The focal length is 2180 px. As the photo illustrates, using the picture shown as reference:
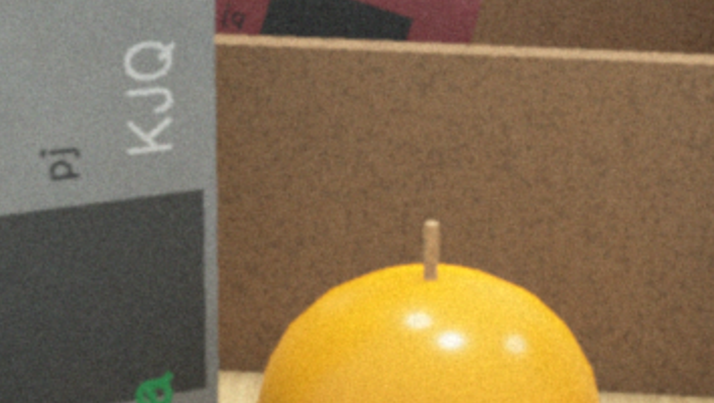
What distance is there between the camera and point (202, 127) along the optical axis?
0.411 m

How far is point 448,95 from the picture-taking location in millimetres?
464

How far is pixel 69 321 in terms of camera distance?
16.11 inches

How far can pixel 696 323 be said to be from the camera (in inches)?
18.54

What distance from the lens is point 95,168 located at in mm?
403

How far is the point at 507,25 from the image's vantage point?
0.715 meters

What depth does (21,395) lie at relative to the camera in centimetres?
40.9
